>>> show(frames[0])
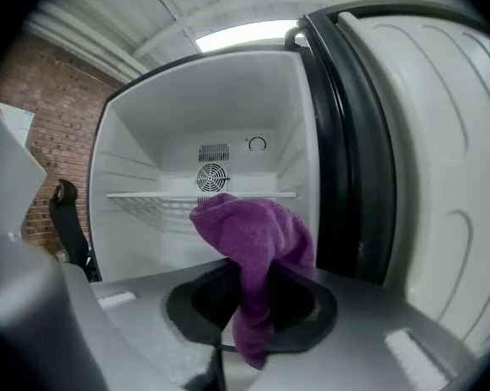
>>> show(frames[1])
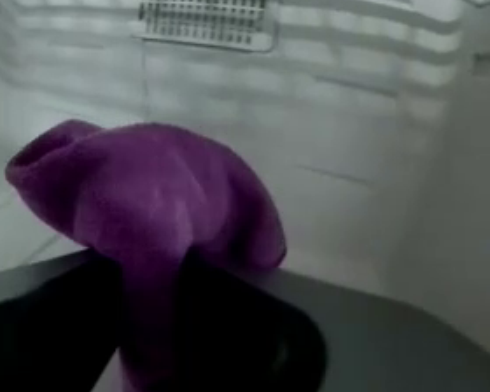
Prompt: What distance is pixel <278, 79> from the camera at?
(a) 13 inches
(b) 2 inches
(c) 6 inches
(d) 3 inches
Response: (c)

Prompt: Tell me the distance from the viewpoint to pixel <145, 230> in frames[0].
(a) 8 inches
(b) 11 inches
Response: (b)

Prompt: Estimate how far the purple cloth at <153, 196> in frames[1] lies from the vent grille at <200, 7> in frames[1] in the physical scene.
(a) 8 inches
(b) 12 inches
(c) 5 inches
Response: (c)

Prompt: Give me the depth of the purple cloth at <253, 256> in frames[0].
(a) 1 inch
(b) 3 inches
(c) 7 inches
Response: (b)

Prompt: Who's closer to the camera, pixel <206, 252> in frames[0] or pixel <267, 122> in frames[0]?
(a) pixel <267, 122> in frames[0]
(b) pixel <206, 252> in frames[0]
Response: (a)

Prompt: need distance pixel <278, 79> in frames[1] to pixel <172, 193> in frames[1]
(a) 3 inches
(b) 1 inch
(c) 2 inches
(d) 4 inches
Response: (d)

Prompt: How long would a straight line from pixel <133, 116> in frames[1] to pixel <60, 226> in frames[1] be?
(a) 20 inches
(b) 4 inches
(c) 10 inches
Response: (b)

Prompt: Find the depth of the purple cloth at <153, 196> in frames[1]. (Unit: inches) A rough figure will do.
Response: 3 inches

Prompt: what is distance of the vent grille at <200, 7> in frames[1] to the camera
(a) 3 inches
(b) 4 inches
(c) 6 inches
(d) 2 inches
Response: (c)

